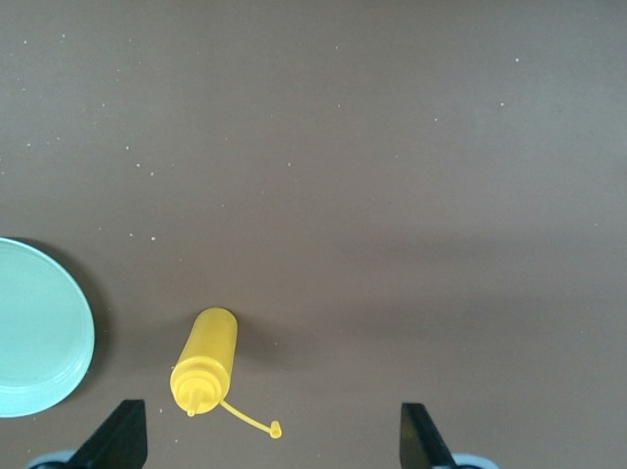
**Question:** How far should the hand move laterally to line up with the mint-green plate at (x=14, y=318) in inches? Leave out the unit. Use signs: + is left.
**Answer:** 11.9

**Question:** What's the along-axis gap between the gripper tips and the yellow squeeze bottle in inches? Leave out the unit.
**Answer:** 7.2

**Question:** From the fingertips, how far forward (along the gripper axis) is the mint-green plate in inches? Leave out the unit.
**Answer:** 12.2

**Question:** How far is the yellow squeeze bottle displaced sideways from the gripper fingers in inches? Leave out the unit. Use signs: + is left.
**Answer:** 2.8

